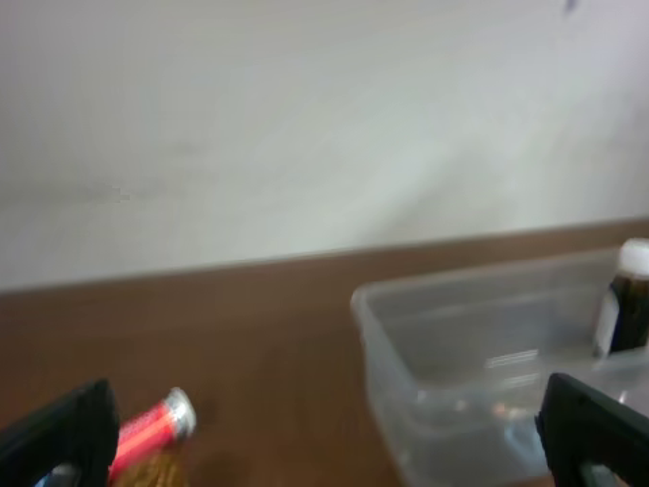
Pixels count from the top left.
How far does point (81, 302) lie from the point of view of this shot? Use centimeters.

54.5 centimeters.

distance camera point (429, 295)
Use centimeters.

About 35.8 centimeters from the camera.

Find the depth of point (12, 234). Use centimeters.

Estimated at 56.5 centimeters.

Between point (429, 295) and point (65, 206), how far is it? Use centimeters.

The distance is about 47.4 centimeters.

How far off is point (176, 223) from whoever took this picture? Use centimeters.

I'd say 59.9 centimeters.

